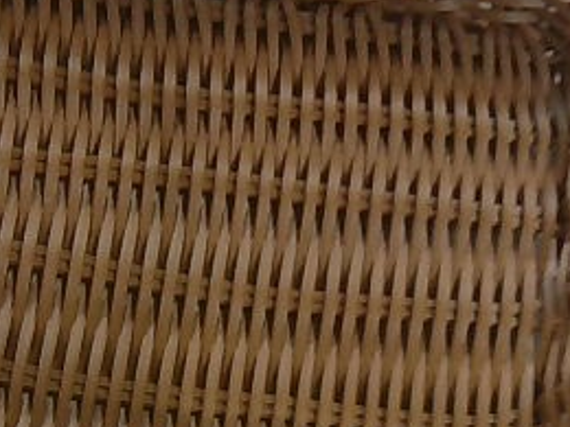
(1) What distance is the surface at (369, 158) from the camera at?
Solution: approximately 25 cm
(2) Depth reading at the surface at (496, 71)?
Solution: approximately 26 cm
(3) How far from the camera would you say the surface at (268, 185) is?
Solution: approximately 24 cm
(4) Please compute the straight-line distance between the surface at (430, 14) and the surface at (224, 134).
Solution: approximately 6 cm
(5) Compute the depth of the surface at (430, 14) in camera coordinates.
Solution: approximately 26 cm
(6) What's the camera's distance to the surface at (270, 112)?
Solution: approximately 25 cm
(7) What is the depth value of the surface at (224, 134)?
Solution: approximately 25 cm
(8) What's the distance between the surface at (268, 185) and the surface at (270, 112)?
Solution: approximately 2 cm
